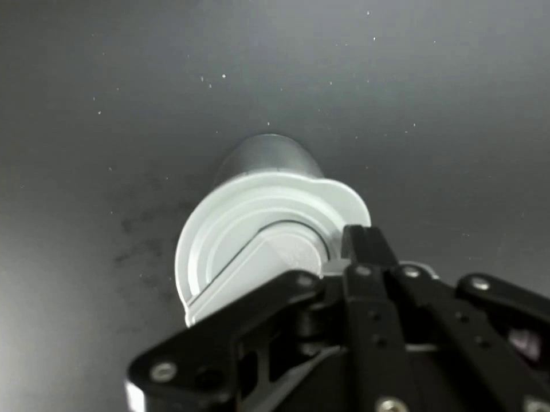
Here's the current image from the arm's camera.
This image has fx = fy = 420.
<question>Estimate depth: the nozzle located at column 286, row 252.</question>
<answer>176 mm</answer>
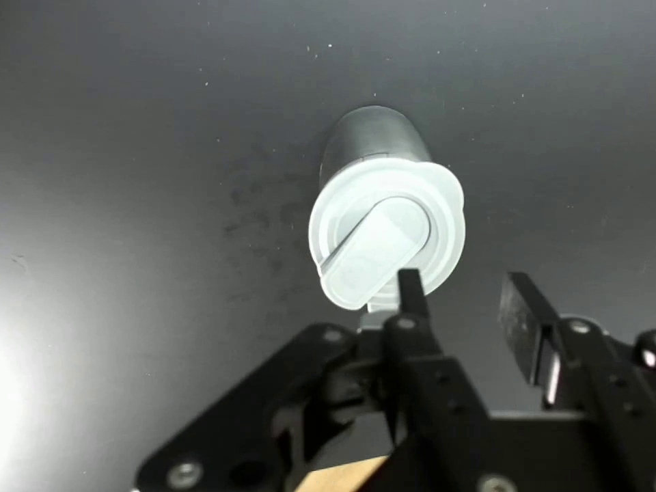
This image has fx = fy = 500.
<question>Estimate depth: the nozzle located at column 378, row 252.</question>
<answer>274 mm</answer>
